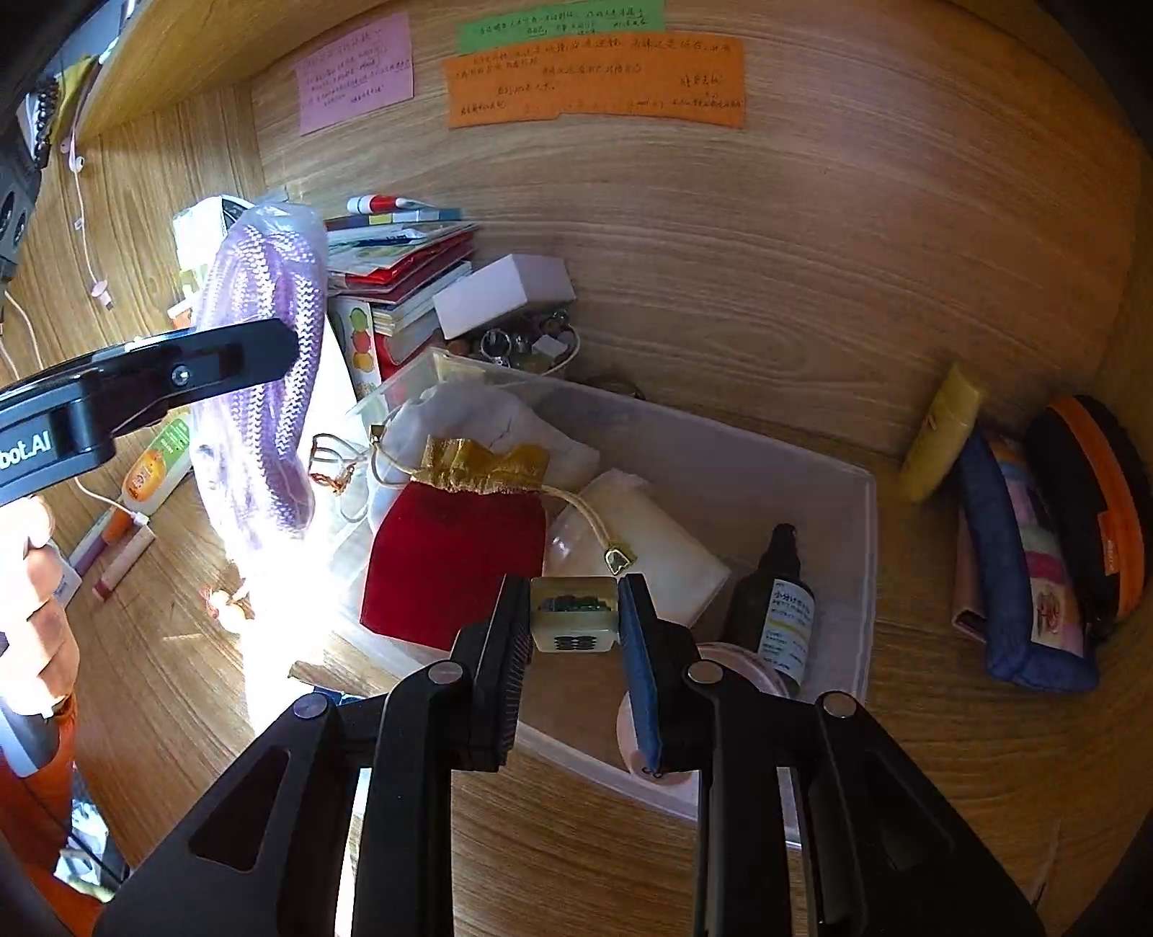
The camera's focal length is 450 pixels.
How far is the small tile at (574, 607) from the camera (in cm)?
12.4
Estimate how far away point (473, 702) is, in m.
0.071
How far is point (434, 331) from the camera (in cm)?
30.1
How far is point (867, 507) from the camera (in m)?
0.157
